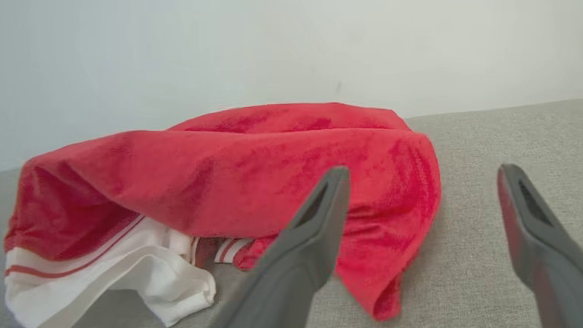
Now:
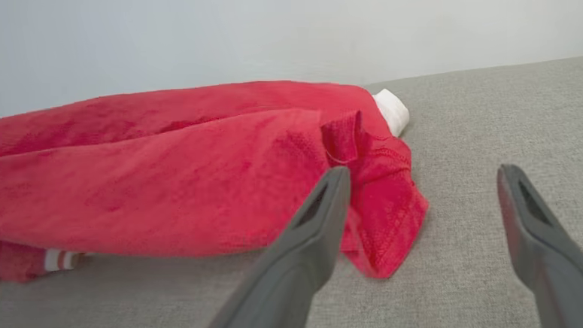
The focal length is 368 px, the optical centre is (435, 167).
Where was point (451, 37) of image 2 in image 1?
[424, 80]
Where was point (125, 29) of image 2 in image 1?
[102, 67]
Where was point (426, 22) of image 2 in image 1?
[400, 66]
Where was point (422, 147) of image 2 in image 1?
hidden
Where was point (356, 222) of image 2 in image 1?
hidden
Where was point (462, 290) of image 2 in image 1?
out of view
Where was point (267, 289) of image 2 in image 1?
on the gripper
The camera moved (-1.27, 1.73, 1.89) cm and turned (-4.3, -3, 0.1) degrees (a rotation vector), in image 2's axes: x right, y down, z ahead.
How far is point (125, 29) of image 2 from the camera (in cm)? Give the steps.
Match in image 1: (102, 67)
Lens distortion: too large to triangulate
Depth by eye ≈ 61.5 cm
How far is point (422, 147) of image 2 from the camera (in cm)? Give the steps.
Match in image 1: hidden, so can't triangulate
Depth by eye ≈ 29.9 cm
